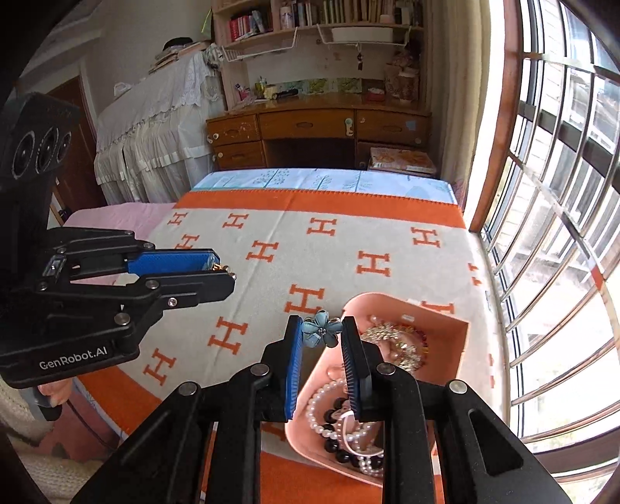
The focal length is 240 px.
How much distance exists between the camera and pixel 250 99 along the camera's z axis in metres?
1.25

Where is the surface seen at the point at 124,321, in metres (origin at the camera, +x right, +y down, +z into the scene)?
(-0.071, 0.020, 0.063)

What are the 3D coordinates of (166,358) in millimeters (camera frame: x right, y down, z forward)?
(-210, 125, 257)

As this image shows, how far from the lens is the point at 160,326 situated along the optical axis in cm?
29.1

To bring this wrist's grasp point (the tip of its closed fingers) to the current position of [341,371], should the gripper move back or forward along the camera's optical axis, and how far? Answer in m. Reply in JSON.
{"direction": "forward", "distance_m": 0.108}

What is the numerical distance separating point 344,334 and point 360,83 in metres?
1.65

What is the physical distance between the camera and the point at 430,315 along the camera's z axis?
0.750ft

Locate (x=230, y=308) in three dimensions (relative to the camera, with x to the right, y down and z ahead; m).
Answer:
(-0.124, 0.057, 0.308)

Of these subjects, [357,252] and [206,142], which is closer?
[357,252]

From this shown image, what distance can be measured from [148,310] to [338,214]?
376 millimetres

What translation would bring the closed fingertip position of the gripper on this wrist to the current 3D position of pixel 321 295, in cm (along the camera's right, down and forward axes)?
(0.1, 0.1, 18.2)

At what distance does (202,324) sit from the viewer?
291mm

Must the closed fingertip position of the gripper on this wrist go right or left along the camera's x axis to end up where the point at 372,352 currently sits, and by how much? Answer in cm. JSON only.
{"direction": "right", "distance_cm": 2.0}

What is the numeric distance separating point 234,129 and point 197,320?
3.920ft

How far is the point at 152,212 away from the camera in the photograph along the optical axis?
2.553 ft

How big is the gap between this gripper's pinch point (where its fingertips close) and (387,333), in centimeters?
14.7

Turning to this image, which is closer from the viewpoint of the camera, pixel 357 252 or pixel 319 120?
pixel 357 252

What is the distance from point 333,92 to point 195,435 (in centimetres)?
170.5

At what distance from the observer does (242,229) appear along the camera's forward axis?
1.383ft

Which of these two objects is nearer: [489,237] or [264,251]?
[264,251]

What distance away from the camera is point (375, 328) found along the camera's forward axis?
0.26 m

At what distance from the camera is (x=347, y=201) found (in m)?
0.45

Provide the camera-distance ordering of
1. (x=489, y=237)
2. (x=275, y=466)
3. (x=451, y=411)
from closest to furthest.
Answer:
(x=451, y=411) < (x=275, y=466) < (x=489, y=237)

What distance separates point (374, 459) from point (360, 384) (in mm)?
168

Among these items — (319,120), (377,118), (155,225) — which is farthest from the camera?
(319,120)

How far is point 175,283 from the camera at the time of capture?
0.10 meters

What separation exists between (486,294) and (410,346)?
65.9 centimetres
